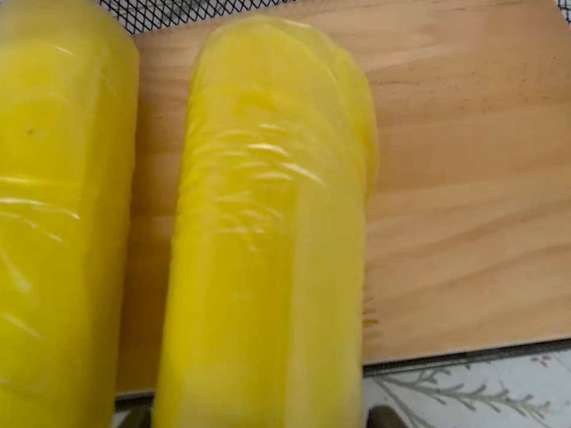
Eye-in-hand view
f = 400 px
Looking through the camera, the yellow roll @ column 270, row 221 is about 8.6 cm away.
The distance from the camera to the point at column 185, row 305 is 8.3 cm.
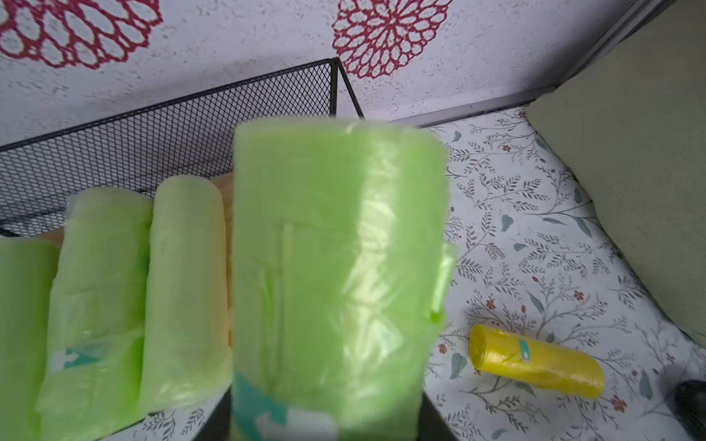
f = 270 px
Looking through the camera, the point at column 53, row 30 is about 22.4 cm away.
The distance from the camera to the point at column 152, row 379 is 14.3 cm.
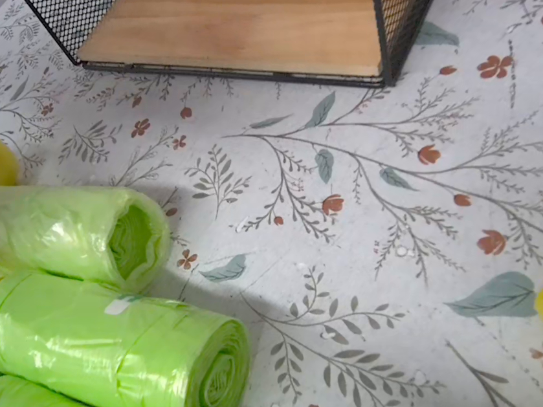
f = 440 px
Looking through the camera, the point at column 168, row 154 is about 30.8 cm away.
The distance from the camera to the point at column 138, row 261 is 23.5 cm.
